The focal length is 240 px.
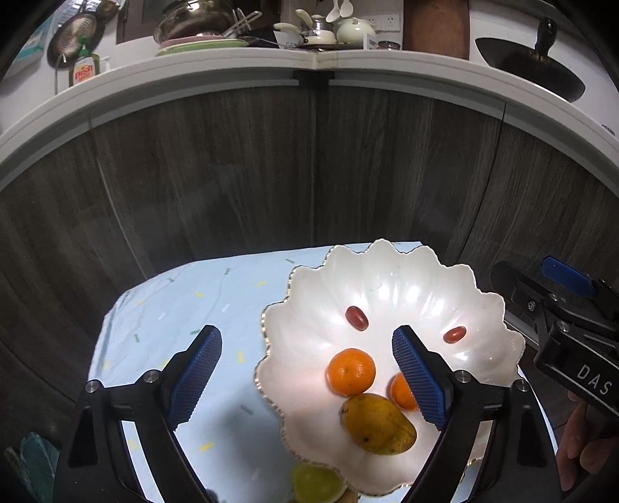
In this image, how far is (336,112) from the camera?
427 millimetres

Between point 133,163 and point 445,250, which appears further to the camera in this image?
point 445,250

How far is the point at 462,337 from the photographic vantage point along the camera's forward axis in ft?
0.79

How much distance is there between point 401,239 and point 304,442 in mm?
428

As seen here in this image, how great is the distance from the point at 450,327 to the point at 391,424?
0.16m

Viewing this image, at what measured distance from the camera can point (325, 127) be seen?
469 millimetres

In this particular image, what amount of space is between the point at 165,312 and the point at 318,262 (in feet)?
0.81

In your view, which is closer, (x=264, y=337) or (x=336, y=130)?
(x=264, y=337)

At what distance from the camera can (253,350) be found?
0.26 m

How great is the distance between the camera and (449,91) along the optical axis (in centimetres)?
24.9

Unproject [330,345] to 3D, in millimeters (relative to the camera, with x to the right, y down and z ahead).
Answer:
(27, 95, 260)

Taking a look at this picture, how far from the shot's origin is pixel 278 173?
1.621 ft

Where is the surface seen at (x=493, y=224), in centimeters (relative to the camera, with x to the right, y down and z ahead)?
(31.2, -6.4, 30.4)

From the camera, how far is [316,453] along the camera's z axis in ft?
0.44

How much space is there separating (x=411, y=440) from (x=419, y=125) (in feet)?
1.43

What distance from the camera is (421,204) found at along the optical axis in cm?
39.9

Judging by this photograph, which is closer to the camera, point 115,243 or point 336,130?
point 115,243
